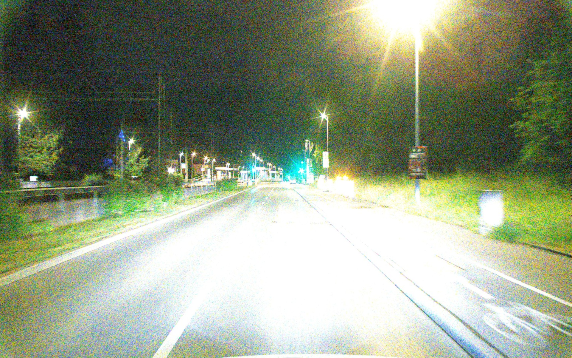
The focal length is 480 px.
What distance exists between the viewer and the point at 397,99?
147 ft

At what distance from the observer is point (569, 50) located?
1531 cm

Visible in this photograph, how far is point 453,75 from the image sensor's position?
47.7 metres

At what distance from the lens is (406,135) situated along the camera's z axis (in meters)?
47.5

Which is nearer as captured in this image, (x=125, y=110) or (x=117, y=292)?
(x=117, y=292)

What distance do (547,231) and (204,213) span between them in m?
13.1

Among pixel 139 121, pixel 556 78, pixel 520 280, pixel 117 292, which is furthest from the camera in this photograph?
pixel 139 121

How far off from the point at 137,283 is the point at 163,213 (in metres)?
10.8

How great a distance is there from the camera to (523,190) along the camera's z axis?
16518 millimetres

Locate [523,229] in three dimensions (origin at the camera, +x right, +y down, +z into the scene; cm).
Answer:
(523, 114, 1079)

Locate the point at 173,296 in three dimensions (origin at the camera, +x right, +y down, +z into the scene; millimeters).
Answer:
(-1518, 1482, 6242)

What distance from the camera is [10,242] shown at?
9.61 m

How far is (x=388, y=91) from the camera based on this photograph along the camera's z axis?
45107 millimetres

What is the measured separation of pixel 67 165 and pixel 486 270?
156 ft

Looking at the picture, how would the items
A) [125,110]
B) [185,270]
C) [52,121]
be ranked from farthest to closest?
[125,110] → [52,121] → [185,270]

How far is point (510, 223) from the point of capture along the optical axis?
36.6 feet

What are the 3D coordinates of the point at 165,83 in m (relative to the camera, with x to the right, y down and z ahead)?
(-6.46, -4.55, 24.84)

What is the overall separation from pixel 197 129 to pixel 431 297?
127ft

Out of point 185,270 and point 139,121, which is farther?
point 139,121

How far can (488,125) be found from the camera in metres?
30.5

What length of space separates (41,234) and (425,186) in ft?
55.2

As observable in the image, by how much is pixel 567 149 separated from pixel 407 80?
33.2 metres

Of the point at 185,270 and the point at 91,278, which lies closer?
the point at 91,278
